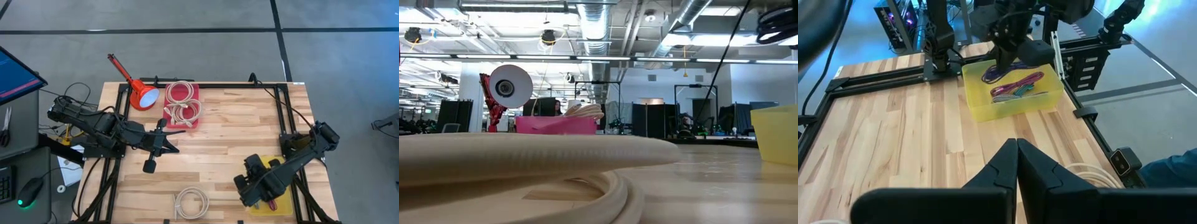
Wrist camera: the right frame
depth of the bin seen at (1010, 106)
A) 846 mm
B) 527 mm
B
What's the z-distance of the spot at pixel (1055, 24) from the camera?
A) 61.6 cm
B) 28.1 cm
A
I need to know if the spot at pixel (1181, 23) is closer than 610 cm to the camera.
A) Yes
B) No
A
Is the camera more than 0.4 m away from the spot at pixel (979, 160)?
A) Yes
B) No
A
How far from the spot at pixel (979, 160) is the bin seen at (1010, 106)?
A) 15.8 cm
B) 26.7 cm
A
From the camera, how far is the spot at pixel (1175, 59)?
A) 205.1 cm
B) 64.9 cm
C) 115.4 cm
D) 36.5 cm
A
